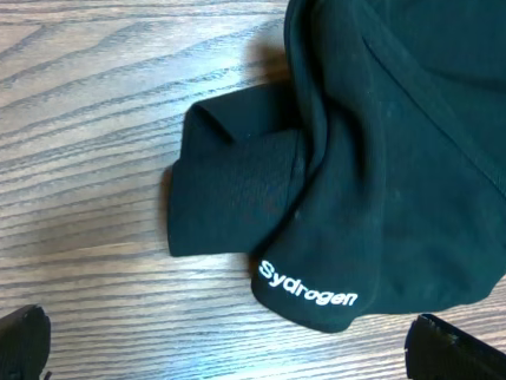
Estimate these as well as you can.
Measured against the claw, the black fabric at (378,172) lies right.
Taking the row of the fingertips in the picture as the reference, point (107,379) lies below it.
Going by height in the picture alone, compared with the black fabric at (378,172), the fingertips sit lower.
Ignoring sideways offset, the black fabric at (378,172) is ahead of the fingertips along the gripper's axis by 7.4 cm.
